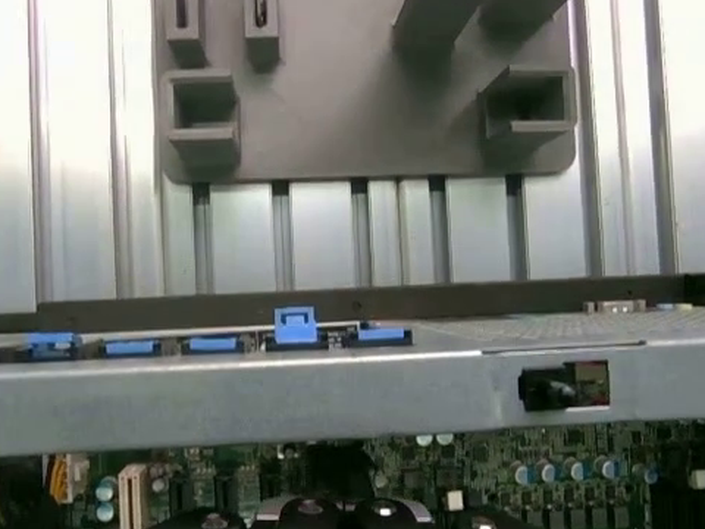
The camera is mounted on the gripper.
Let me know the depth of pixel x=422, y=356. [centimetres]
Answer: Its depth is about 12.1 cm.
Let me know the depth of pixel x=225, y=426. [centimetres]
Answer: Its depth is about 11.5 cm.
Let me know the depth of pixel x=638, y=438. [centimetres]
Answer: Its depth is about 28.2 cm.
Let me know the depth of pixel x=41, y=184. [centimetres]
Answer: Its depth is about 27.4 cm.
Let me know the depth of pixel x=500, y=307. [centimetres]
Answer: Its depth is about 28.2 cm.
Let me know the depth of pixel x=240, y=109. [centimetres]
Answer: Its depth is about 28.3 cm.
